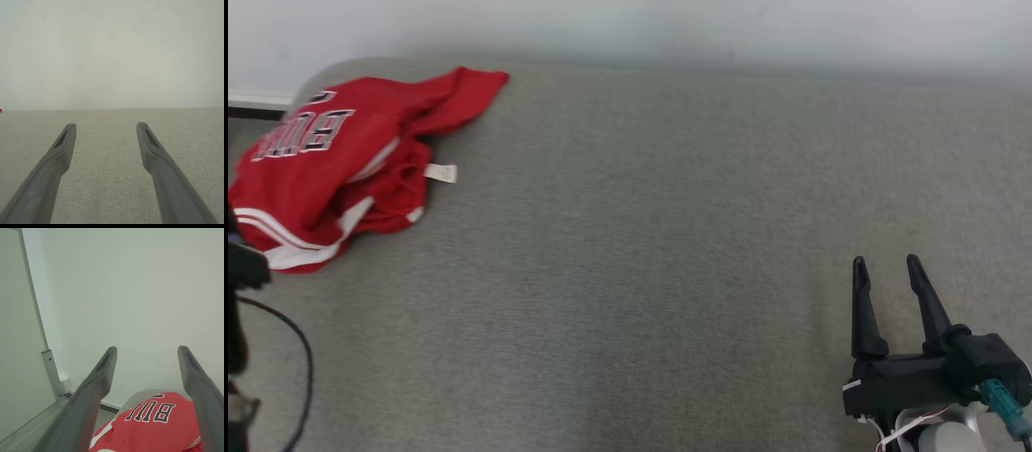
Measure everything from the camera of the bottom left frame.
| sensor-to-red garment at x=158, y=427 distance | 241 mm |
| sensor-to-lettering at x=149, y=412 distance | 280 mm |
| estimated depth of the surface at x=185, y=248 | 454 mm |
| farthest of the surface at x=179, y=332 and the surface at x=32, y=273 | the surface at x=32, y=273 |
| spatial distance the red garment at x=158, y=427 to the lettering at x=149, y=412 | 41 mm |
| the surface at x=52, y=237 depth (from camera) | 772 mm |
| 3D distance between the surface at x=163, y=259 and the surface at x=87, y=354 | 574 mm |
